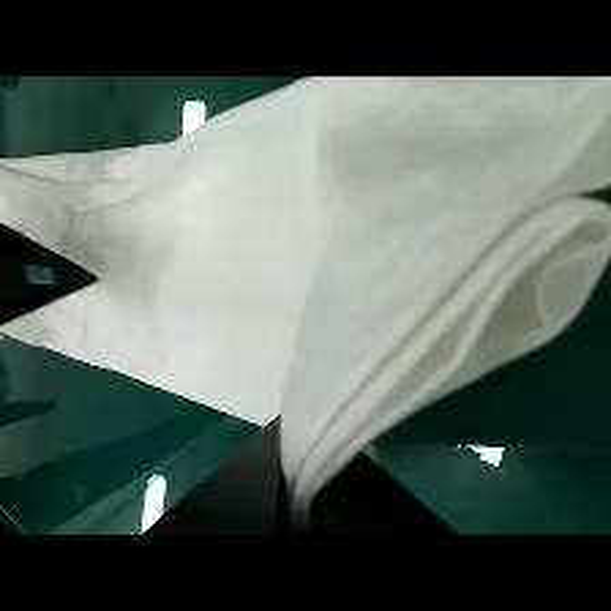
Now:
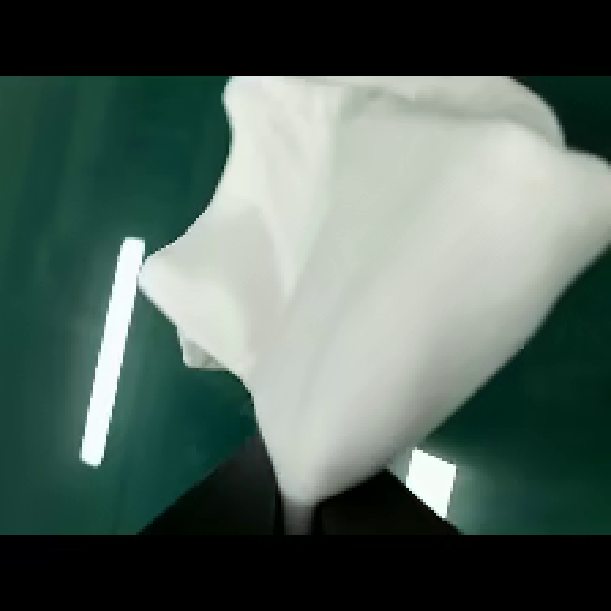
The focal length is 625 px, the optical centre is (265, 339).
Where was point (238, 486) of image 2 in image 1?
on the gripper
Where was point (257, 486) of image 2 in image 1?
on the gripper
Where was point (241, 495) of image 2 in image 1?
on the gripper
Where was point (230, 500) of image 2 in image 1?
on the gripper
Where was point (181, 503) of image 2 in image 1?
on the gripper
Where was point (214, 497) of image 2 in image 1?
on the gripper
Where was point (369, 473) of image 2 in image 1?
on the gripper
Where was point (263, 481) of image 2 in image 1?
on the gripper
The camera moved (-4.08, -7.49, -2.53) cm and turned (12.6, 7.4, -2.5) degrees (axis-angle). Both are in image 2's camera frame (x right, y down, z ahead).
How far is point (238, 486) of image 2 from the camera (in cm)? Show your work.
Match in image 1: it moves with the camera, so can't triangulate
Depth ~ 12.2 cm
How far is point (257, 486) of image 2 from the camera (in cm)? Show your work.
Match in image 1: it moves with the camera, so can't triangulate
Depth ~ 12.4 cm
